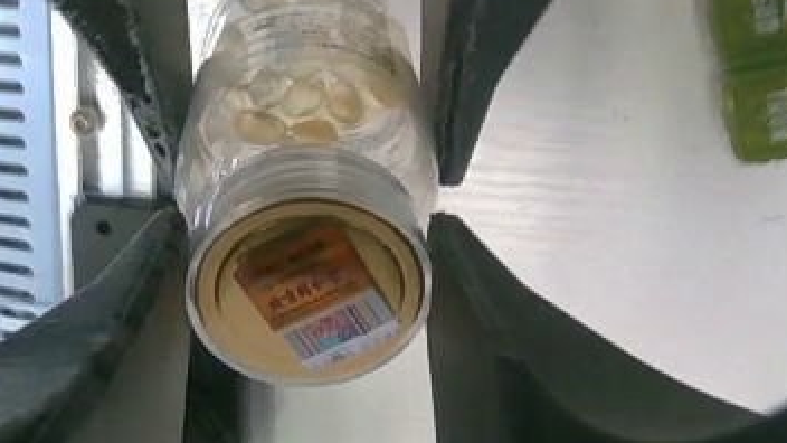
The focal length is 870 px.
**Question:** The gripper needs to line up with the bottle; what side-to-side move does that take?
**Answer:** Left 0.1 cm

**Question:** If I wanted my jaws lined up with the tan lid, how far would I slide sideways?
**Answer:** Left 0.1 cm

